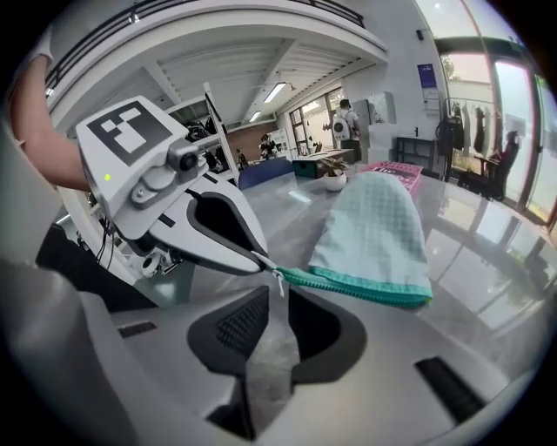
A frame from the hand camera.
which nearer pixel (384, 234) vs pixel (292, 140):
Pixel (384, 234)
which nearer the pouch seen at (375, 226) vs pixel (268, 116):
The pouch seen at (375, 226)
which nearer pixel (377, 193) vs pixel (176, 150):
Pixel (176, 150)
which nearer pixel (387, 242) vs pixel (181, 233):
Pixel (181, 233)
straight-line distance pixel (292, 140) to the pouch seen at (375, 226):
233 inches
